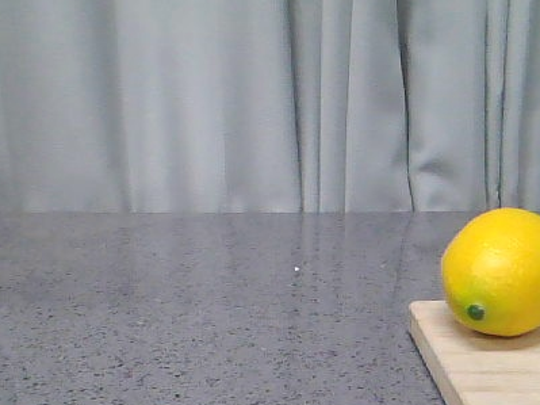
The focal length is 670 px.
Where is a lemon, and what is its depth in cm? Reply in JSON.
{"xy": [506, 263], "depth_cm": 34.1}
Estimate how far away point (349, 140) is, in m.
0.70
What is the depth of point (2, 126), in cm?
69.2
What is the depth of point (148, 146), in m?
0.71
